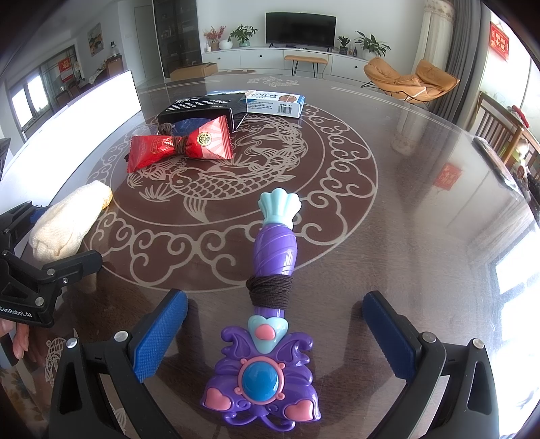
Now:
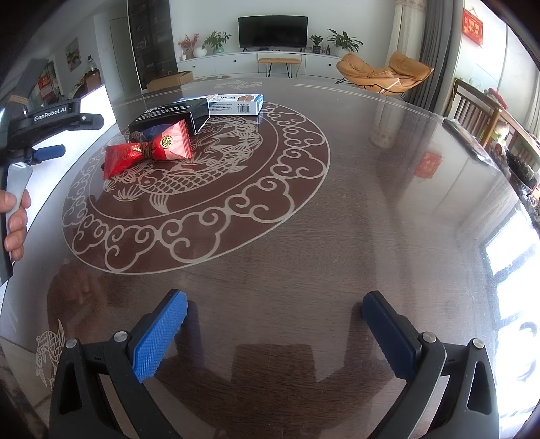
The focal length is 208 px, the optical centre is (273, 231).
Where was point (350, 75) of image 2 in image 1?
[377, 79]
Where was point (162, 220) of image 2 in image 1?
[200, 229]
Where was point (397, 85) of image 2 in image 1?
[423, 94]
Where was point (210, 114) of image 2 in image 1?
[248, 111]
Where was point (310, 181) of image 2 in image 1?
[361, 201]
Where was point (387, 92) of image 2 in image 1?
[413, 100]
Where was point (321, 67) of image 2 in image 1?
[347, 69]
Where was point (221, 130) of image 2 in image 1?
[261, 130]
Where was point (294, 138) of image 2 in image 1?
[340, 148]
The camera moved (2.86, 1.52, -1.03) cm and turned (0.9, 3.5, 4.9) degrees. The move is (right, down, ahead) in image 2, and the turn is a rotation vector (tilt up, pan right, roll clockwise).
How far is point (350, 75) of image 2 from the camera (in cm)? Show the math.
Match in image 1: (377, 79)
Lens distortion: too large to triangulate
Depth by eye ~ 132.5 cm
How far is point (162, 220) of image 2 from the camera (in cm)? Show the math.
Match in image 1: (200, 229)
Lens distortion: too large to triangulate
Depth by eye ~ 15.0 cm
